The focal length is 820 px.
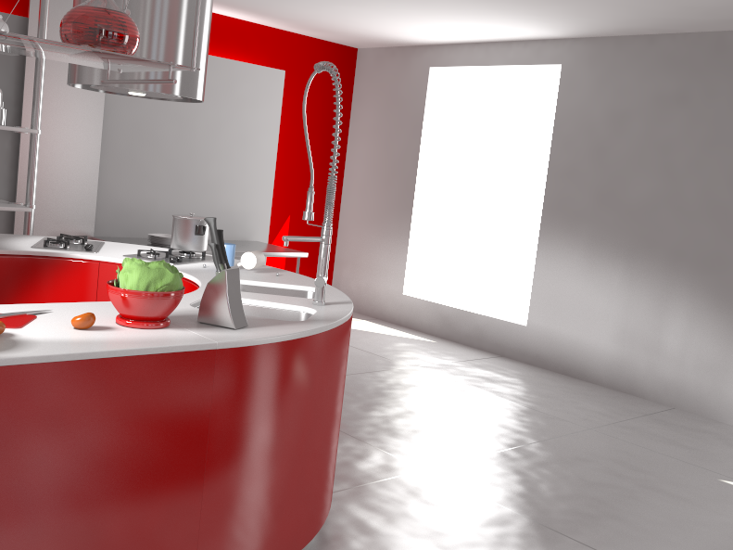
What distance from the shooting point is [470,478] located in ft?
13.1

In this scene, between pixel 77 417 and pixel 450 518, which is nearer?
pixel 77 417

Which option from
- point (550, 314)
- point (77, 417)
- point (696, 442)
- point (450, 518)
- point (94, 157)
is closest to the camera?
point (77, 417)

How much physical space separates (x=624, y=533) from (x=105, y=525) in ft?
7.55

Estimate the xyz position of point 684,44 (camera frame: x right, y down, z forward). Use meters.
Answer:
(2.22, -1.60, 5.74)

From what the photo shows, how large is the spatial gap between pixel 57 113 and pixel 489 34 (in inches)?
134

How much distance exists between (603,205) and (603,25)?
1309 millimetres

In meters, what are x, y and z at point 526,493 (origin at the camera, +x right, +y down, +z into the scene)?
(0.75, 1.02, 3.88)

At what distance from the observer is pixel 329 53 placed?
7.90 m

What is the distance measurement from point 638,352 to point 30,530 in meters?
4.88

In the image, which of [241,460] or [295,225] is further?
[295,225]

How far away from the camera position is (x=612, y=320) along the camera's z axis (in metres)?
6.17

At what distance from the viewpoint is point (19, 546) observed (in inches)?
79.4

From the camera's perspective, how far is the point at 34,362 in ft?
6.43

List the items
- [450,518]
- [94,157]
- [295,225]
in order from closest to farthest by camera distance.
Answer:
[450,518], [94,157], [295,225]

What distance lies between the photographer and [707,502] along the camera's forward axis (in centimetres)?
405

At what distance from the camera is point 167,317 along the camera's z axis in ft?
8.13

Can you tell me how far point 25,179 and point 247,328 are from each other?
3887mm

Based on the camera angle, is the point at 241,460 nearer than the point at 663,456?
Yes

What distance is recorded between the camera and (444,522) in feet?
11.3

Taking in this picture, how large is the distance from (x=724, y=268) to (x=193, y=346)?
439 cm

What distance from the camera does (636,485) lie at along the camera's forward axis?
417cm

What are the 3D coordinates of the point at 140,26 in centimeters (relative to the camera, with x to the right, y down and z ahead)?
(-101, -110, 360)
